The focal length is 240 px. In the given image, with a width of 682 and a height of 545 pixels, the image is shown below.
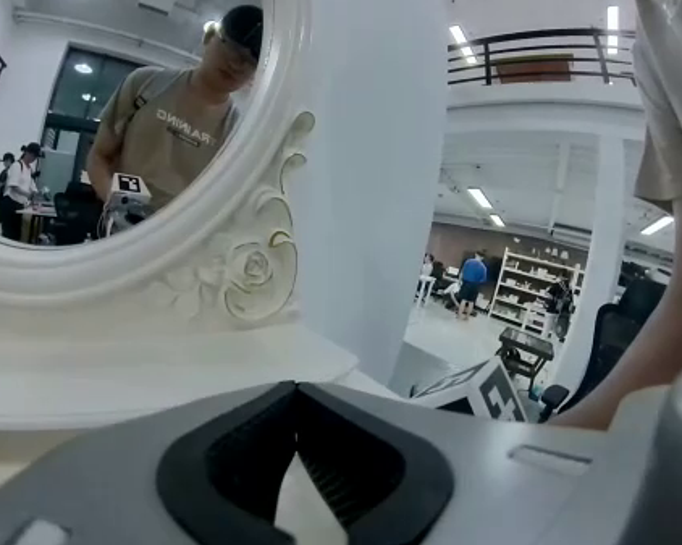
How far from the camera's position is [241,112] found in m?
0.251

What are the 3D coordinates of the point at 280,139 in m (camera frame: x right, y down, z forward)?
(-0.074, -0.173, 0.283)

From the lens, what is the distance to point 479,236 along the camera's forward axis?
5195 millimetres

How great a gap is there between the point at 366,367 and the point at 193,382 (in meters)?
0.558

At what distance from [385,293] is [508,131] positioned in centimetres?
259.3

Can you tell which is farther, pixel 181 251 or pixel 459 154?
pixel 459 154

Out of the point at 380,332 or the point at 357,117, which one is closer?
the point at 357,117

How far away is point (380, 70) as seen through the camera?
0.430 metres

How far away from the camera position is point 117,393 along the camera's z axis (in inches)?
5.51

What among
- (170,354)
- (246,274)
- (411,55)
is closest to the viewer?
(170,354)

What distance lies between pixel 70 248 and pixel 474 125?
10.235 ft

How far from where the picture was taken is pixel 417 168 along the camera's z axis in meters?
0.646

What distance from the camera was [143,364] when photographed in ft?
0.618

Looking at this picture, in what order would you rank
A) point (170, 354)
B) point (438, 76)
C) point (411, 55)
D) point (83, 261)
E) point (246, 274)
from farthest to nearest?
1. point (438, 76)
2. point (411, 55)
3. point (246, 274)
4. point (170, 354)
5. point (83, 261)

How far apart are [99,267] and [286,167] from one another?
257mm

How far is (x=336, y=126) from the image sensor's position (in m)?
0.376

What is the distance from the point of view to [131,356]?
7.51 inches

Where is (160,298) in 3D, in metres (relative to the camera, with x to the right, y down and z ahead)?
(-0.204, 0.032, 0.231)

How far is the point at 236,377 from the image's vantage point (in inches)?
8.92

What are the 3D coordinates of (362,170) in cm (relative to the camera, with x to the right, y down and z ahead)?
(4.6, -19.8, 45.7)

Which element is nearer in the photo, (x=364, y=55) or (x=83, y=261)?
(x=83, y=261)

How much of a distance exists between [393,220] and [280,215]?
0.352 metres

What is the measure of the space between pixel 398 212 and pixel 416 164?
157mm
